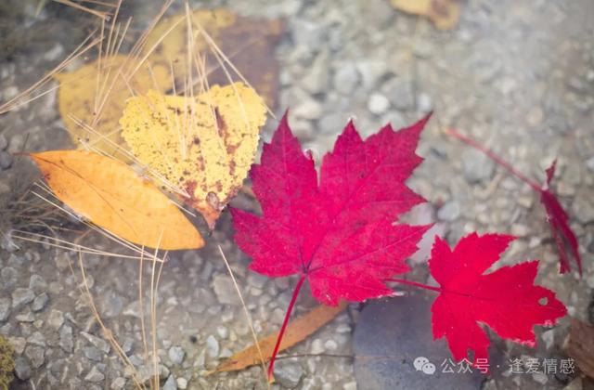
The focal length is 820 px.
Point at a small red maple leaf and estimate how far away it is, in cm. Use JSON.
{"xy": [333, 214], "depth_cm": 28.3}
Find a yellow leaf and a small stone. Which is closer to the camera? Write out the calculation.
Yellow leaf: at (117, 199), depth ~ 29.3 cm
Small stone: at (317, 74), depth ~ 33.7 cm
Comparison: 29.3 < 33.7
Answer: yellow leaf
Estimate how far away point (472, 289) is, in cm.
27.9
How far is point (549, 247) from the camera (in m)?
0.319
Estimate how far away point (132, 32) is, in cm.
32.8
